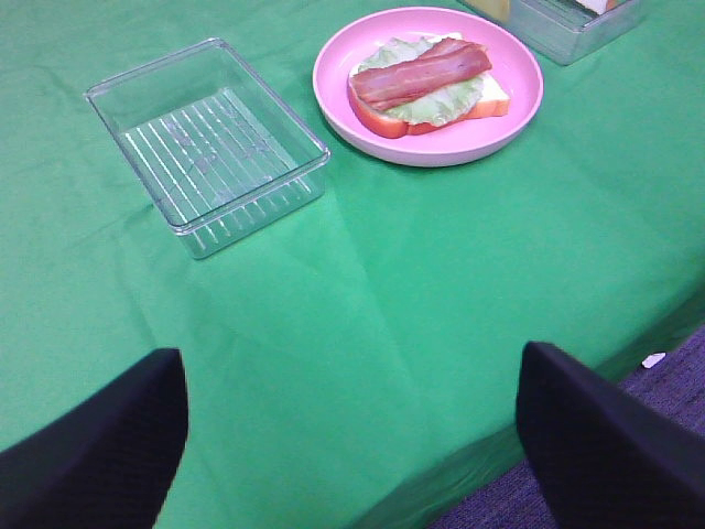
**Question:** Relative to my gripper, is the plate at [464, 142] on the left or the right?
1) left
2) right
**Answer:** 2

